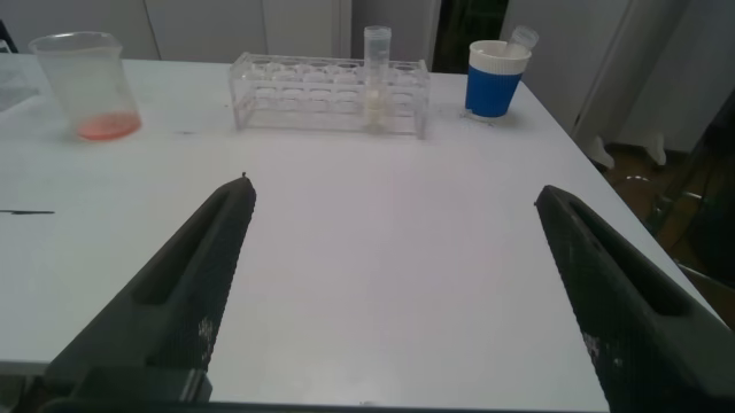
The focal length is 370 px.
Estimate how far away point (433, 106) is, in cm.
54.8
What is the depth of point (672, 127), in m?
1.725
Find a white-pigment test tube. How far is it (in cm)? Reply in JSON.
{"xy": [377, 78], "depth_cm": 43.9}
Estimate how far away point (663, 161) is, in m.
1.708
